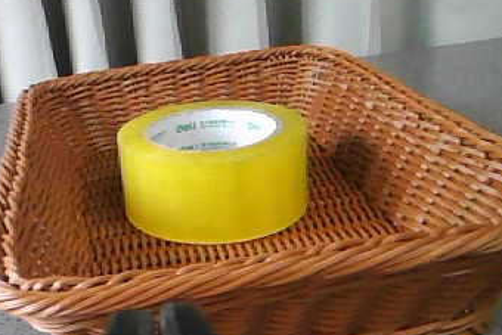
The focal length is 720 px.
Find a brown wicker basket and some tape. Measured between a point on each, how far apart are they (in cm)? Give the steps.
Brown wicker basket: pixel (433, 211), depth ≈ 37.5 cm
Tape: pixel (214, 170), depth ≈ 37.9 cm
Difference across the image ≈ 11.4 cm
Depth difference = 37.9 - 37.5 = 0.4 cm
Distance = sqrt(difference across the image^2 + depth difference^2) = sqrt(11.4^2 + 0.4^2) = 11.4 cm
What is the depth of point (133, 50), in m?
0.789
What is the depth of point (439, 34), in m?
0.812
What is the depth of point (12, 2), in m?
0.728
